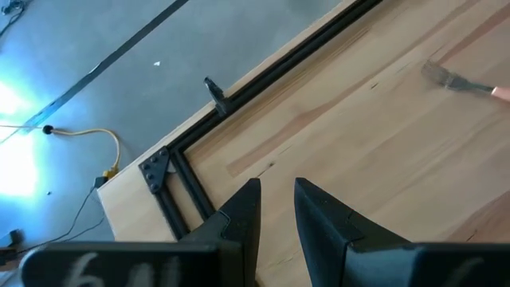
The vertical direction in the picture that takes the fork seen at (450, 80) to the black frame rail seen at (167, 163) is down.
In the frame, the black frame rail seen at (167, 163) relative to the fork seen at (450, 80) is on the left.
